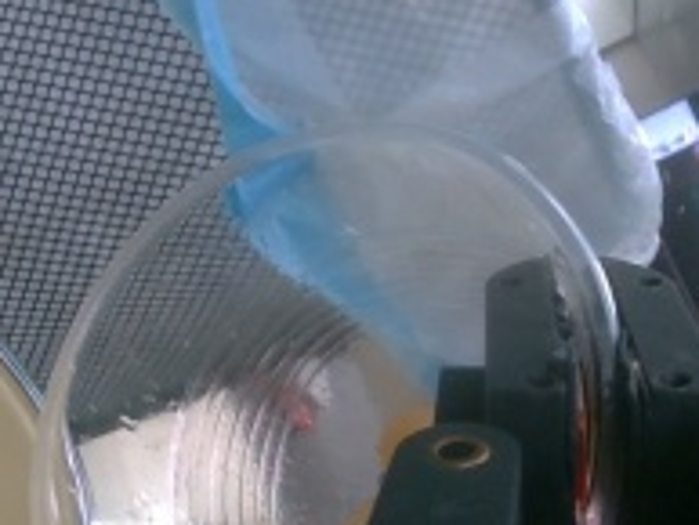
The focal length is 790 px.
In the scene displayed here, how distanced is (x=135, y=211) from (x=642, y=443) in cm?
17.1

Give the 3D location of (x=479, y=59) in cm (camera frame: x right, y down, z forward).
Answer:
(2.8, -4.3, 16.6)

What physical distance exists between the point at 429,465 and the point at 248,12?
0.405ft

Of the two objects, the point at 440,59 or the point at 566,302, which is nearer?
the point at 566,302

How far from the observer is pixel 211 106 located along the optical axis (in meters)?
0.200

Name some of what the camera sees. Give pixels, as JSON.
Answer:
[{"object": "clear plastic cup", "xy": [280, 381]}]

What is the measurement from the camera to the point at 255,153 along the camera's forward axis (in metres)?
0.162

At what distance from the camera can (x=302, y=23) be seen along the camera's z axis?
16.8 cm

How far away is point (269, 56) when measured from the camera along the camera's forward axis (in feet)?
0.555

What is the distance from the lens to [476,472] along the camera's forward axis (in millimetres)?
67

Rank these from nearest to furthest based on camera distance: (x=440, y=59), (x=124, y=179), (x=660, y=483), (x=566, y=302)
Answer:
(x=660, y=483), (x=566, y=302), (x=440, y=59), (x=124, y=179)

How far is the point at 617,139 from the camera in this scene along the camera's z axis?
0.178 m

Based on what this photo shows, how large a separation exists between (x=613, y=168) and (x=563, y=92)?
0.087ft

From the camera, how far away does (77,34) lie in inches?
7.99

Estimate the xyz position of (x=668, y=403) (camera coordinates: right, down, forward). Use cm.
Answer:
(3.0, 1.3, 7.0)

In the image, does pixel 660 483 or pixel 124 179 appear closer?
pixel 660 483

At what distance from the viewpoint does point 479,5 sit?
163 mm

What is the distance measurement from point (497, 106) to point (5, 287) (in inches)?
5.79
